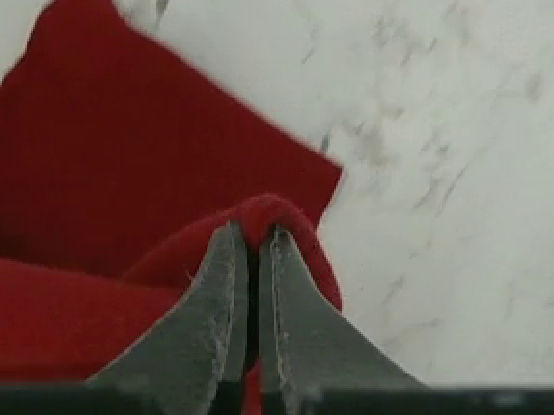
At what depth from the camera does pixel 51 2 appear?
42.3 cm

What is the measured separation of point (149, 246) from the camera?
40.2 centimetres

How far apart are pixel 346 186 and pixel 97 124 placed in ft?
0.487

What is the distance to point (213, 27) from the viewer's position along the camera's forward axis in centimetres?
44.7

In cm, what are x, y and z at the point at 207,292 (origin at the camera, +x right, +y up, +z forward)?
(-1.0, -1.2, 11.1)

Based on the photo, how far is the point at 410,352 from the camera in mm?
444

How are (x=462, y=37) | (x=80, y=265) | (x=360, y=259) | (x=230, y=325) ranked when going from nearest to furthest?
(x=230, y=325) → (x=80, y=265) → (x=360, y=259) → (x=462, y=37)

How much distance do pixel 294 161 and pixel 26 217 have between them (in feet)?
0.497

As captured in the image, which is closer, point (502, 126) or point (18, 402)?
point (18, 402)

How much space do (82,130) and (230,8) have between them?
0.118 metres

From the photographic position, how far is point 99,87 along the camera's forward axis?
16.34 inches

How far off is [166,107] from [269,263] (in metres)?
0.309

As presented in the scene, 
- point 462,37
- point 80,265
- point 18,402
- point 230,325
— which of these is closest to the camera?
point 18,402

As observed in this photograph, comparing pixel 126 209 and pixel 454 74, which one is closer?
pixel 126 209

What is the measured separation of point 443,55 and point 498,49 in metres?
0.039

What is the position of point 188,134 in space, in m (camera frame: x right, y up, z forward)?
(-0.050, 0.042, 0.423)

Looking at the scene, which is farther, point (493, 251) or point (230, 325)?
point (493, 251)

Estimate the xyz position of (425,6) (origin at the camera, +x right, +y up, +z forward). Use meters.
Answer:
(0.095, 0.128, 0.473)

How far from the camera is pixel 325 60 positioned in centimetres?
45.7

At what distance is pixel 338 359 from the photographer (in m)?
0.087

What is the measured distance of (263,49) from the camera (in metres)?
0.451

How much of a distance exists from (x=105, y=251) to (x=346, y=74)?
17.9 cm

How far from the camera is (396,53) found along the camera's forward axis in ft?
1.526
